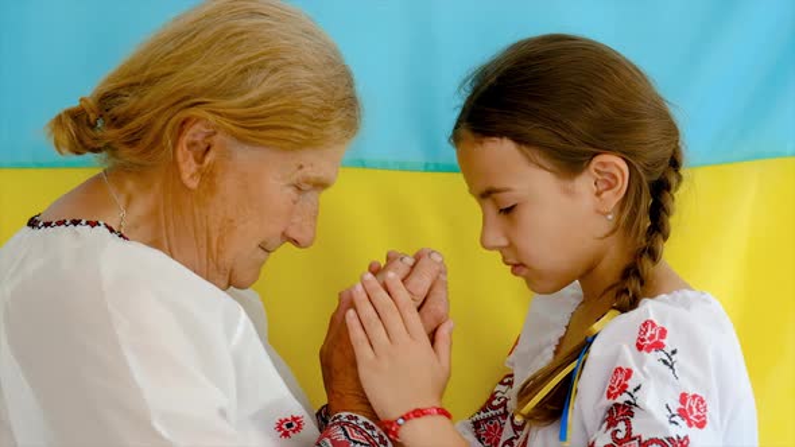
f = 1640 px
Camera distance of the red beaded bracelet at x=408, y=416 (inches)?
59.5 in

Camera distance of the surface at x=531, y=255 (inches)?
61.4 in

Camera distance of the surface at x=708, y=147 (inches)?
77.8 in

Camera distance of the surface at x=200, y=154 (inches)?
56.6 in

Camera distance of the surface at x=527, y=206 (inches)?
60.7 in

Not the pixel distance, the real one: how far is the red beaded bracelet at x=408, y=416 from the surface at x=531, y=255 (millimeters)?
195 mm

